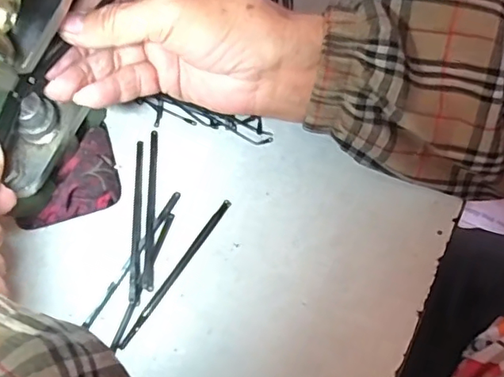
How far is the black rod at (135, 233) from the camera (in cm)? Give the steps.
Edges: (141, 141), (134, 304)
Real span ≈ 9.5 cm
Span in the image = √((141 − 134)² + (304 − 141)²) = 163 px
Focal length ≈ 540 px
Depth = focal length × real span / span in the image = 540 × 9.5 / 163 = 31.5 cm
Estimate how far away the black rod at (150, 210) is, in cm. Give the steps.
Edges: (152, 131), (147, 290)
Real span ≈ 9.3 cm
Span in the image = √((152 − 147)² + (290 − 131)²) = 159 px
Depth = focal length × real span / span in the image = 540 × 9.3 / 159 = 31.6 cm
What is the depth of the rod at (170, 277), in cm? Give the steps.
Edges: (228, 201), (120, 349)
Real span ≈ 10.3 cm
Span in the image = √((228 − 120)² + (349 − 201)²) = 183 px
Depth = focal length × real span / span in the image = 540 × 10.3 / 183 = 30.4 cm
